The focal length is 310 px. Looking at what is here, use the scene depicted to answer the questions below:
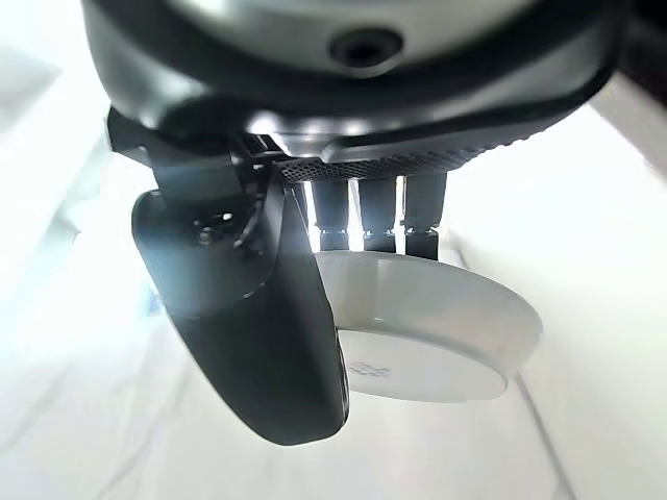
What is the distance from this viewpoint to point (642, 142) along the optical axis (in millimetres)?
216

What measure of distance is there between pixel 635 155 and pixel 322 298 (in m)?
0.280

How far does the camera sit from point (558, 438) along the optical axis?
21.63 inches

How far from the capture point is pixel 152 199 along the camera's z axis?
0.058 m

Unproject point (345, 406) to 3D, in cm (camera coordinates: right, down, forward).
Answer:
(0.4, 4.4, 9.4)

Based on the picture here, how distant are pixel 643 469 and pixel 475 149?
0.484 meters

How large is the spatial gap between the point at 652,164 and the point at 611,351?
0.719 feet

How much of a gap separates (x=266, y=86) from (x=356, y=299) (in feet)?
0.327

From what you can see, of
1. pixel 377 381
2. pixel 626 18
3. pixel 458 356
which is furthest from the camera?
pixel 377 381

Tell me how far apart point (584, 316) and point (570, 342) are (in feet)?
0.263

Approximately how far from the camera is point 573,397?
0.472 m

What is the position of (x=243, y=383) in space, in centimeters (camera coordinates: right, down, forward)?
(-1.9, 2.7, 6.8)

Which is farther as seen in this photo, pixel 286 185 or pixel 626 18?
pixel 286 185

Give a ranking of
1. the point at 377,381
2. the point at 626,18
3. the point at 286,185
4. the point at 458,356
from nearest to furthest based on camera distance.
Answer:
1. the point at 626,18
2. the point at 286,185
3. the point at 458,356
4. the point at 377,381

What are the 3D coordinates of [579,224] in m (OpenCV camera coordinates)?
(0.252, -0.037, 0.319)

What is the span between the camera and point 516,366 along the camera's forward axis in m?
0.149

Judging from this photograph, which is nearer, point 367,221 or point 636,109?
point 367,221

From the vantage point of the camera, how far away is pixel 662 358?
0.851 ft

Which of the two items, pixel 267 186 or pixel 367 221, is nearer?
pixel 267 186

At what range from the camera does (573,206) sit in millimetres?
320

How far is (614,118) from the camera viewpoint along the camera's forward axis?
9.17 inches

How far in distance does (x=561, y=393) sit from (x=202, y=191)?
2.121 feet

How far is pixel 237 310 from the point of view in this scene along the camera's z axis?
61mm
